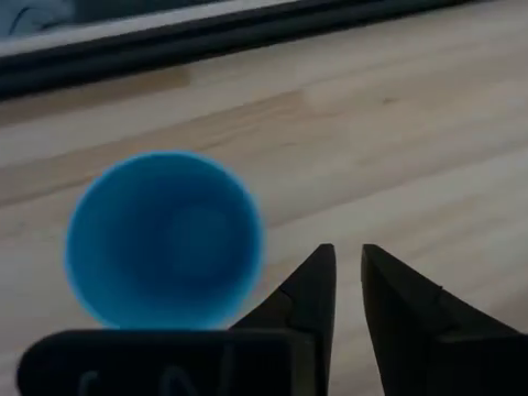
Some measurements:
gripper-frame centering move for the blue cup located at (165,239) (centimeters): left: 10.9 / down: 4.7
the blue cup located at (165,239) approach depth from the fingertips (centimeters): 11.4
